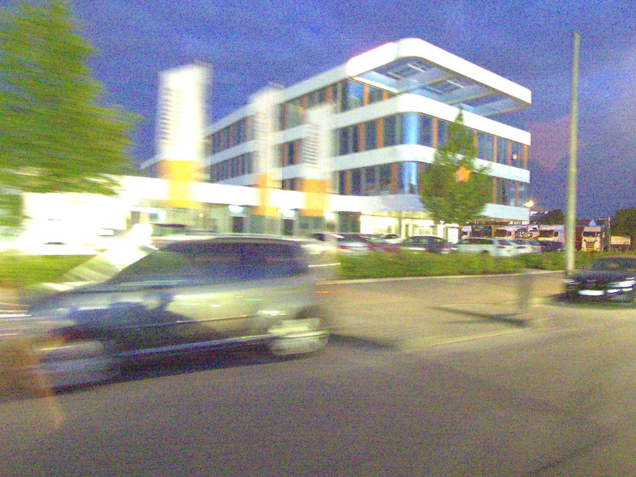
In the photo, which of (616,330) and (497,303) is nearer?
(616,330)

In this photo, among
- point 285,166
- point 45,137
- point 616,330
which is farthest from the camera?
point 285,166

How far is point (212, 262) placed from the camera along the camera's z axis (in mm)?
4960

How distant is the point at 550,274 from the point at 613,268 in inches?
347

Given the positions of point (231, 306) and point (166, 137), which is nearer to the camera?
point (231, 306)

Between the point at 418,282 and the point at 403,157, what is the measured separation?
16706mm

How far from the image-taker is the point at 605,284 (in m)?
11.4

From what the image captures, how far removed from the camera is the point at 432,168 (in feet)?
83.5

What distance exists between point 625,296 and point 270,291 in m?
10.7

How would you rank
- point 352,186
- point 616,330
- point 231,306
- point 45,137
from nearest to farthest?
point 231,306
point 616,330
point 45,137
point 352,186

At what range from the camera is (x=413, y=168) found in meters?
30.4

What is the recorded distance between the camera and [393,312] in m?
9.22

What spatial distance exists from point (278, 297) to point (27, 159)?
10.6m

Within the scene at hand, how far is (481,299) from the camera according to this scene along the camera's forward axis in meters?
12.1

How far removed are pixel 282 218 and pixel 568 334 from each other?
23.9m

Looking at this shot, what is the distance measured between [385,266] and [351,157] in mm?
19865

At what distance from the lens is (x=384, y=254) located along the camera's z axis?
18680 millimetres

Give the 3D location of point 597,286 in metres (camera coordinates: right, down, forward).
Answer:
(7.42, 1.22, 11.11)

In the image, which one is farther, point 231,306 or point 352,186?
point 352,186

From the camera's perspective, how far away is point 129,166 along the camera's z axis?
13439mm

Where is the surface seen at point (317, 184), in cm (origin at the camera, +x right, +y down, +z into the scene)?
(-3, -193, 1532)

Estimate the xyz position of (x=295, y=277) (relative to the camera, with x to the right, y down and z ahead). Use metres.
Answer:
(-0.31, 0.50, 5.46)

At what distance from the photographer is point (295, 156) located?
3901cm
